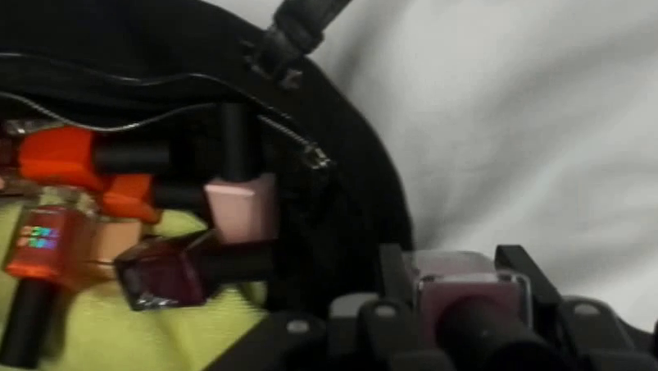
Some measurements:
Give me the depth of the dark red bottle at x=163, y=274. I need it in cm. No need to be exact. Use a full sentence.
The depth of the dark red bottle at x=163, y=274 is 26 centimetres.
Less than 40 centimetres from the camera: is that where the yellow cloth at x=118, y=361 is?
yes
Depth reading at the point at x=187, y=231? I need it in cm. No need to be exact. Use a full sentence.
Along the camera's viewing axis, the point at x=187, y=231 is 29 centimetres out.
What is the depth value of the orange bottle at x=56, y=155? I need it in cm. No need to be exact. Use a full sentence.
The distance from the camera to the orange bottle at x=56, y=155 is 26 centimetres.
Which one is closer to the lens, the point at x=293, y=117 or the point at x=287, y=277, in this image? Use a full sentence.
Checking the point at x=293, y=117 against the point at x=287, y=277, the one with less depth is the point at x=293, y=117.
Is the pale pink bottle at x=242, y=208 more distant from the camera than 18 centimetres?
yes
Does the point at x=378, y=222 fall at a range of less than 33 centimetres from the camera?
yes
